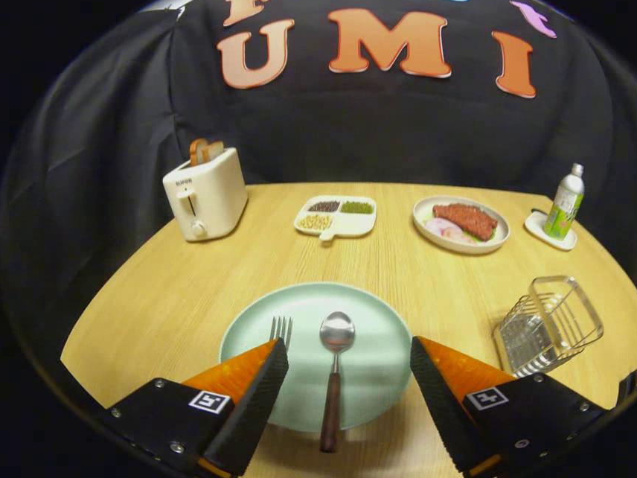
**Question:** How far from the camera would you say the spot at pixel (273, 270) is? No need to be exact. Spell it out.
**Answer:** Thirty-eight centimetres.

**Question:** How far from the camera would you say the spot at pixel (523, 280) is? No need to be exact. Spell it out.
**Answer:** Twenty-eight centimetres.

**Question:** How far from the camera would you say the spot at pixel (284, 229) is? No need to be exact. Spell it out.
**Answer:** Forty-eight centimetres.

**Question:** How far from the camera would you say the light wood table near (179, 300) is? No need to be exact. Spell it out.
**Answer:** Thirty-three centimetres.

**Question:** How far from the camera would you say the spot at pixel (453, 333) is? No need to be exact. Spell it out.
**Answer:** Twenty-four centimetres.

